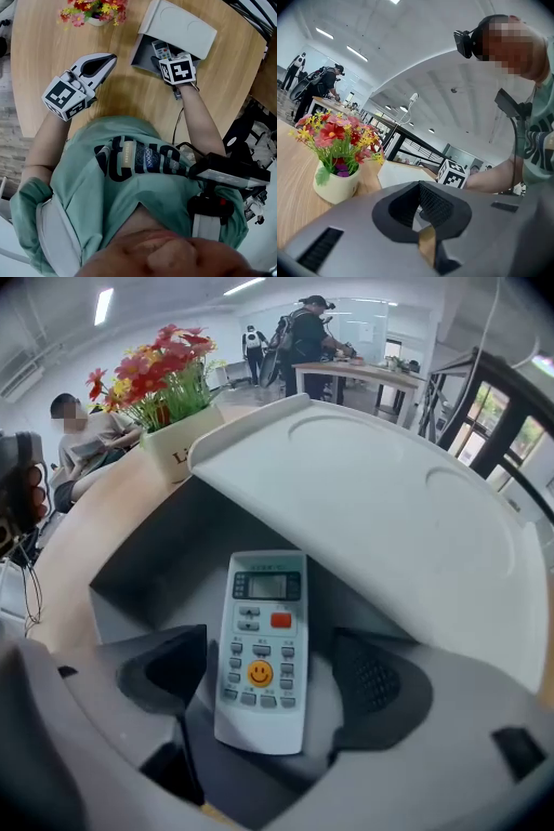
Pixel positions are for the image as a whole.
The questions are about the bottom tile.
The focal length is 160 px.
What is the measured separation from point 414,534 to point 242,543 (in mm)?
123

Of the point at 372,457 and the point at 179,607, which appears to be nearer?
the point at 372,457

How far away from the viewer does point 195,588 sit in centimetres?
12.7

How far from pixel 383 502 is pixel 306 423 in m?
0.088

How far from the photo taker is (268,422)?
105 millimetres

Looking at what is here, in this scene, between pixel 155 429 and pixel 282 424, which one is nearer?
pixel 282 424

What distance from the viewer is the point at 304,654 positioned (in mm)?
78

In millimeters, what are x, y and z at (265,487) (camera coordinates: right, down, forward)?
(-5, -32, 75)

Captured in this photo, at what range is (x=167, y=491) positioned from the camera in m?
0.196

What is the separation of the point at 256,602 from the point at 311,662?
0.225 feet

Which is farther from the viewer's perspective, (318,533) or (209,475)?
(209,475)

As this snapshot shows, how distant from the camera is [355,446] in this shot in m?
0.088

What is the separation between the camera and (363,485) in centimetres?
7.3

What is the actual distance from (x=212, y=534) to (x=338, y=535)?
0.396 ft

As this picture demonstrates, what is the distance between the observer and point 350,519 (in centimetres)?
6.5

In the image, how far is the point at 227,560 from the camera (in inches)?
5.34

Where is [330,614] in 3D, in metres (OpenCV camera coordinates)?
(0.038, 0.043, 0.110)
